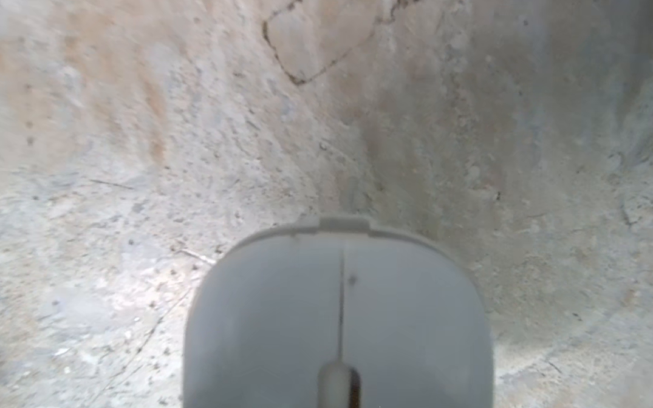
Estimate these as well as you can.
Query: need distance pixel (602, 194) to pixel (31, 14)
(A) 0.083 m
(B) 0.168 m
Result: (B) 0.168 m
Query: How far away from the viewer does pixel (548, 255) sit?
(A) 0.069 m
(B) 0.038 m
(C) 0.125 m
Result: (C) 0.125 m
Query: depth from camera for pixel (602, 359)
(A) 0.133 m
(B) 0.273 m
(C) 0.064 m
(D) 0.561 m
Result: (A) 0.133 m
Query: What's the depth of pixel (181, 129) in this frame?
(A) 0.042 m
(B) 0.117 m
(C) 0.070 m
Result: (B) 0.117 m
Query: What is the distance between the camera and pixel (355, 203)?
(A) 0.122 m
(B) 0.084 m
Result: (A) 0.122 m
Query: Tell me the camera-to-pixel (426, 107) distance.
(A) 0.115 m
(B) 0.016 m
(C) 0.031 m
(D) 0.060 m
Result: (A) 0.115 m
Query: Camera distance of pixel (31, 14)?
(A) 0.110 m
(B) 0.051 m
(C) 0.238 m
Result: (A) 0.110 m
